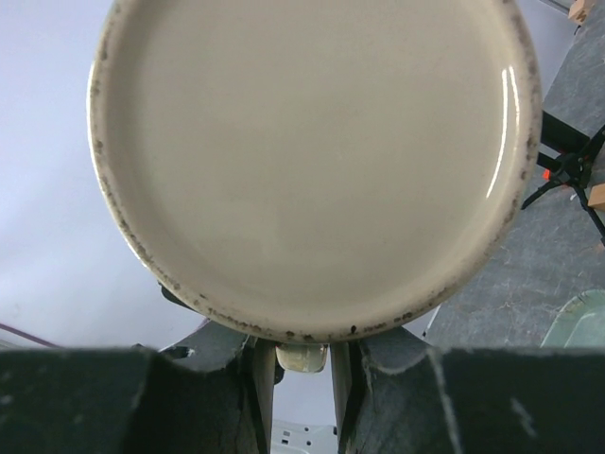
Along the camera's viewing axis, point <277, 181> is 7.0 cm out.
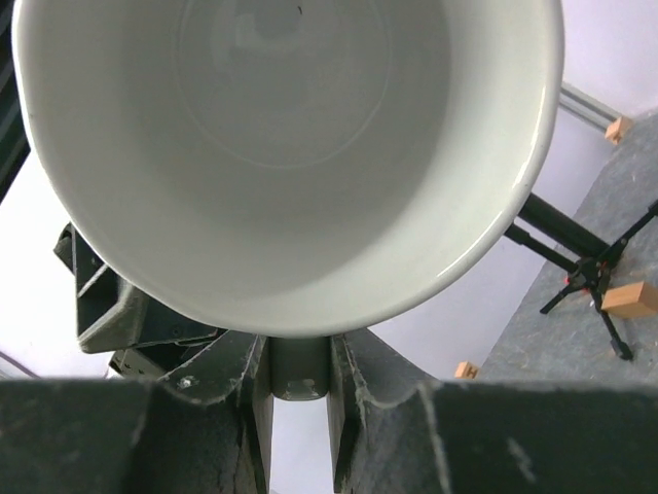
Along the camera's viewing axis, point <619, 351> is 45.7 cm out.
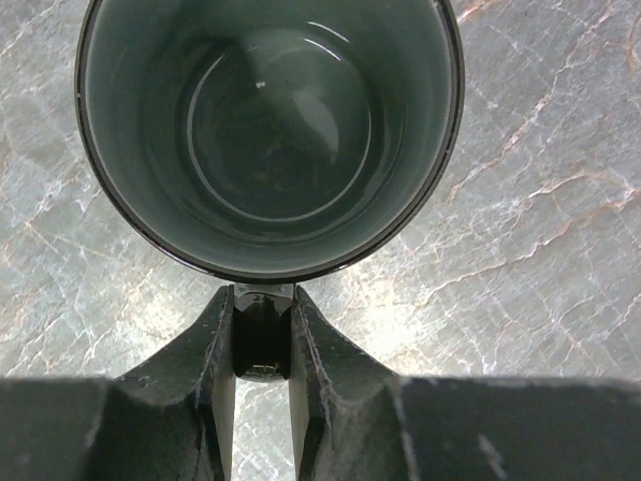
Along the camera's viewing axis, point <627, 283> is 21.6 cm out.
